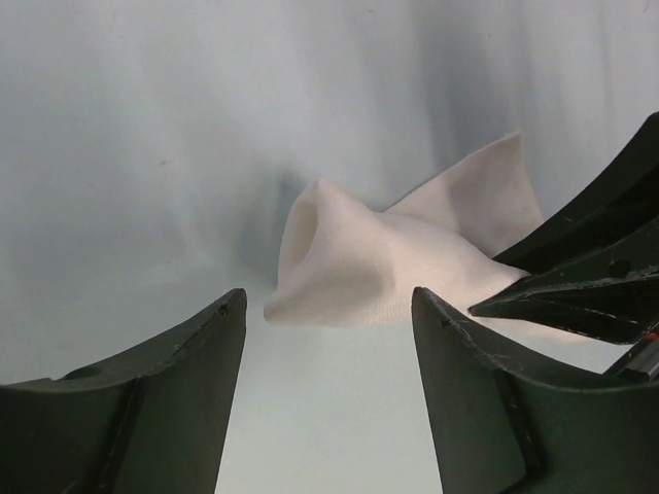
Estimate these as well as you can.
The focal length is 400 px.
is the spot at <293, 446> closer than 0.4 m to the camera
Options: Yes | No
Yes
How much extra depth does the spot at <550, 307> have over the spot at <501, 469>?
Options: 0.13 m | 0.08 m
0.13 m
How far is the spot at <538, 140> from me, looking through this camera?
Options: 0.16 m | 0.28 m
0.28 m
